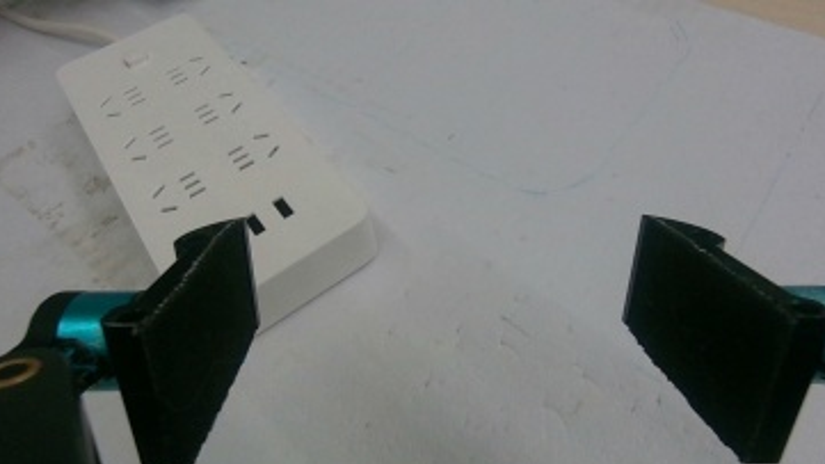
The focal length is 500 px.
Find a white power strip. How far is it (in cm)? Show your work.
Position in the image: (209, 158)
Endpoints: (137, 230), (280, 108)
Span in the image = √((280 − 137)² + (230 − 108)²) = 188 px
Actual span ≈ 9.0 cm
Depth = focal length × actual span ÷ span in the image = 500 × 9.0 ÷ 188 = 23.9 cm
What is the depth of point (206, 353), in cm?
8.7
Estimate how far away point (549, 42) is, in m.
0.307
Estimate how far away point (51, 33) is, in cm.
36.8
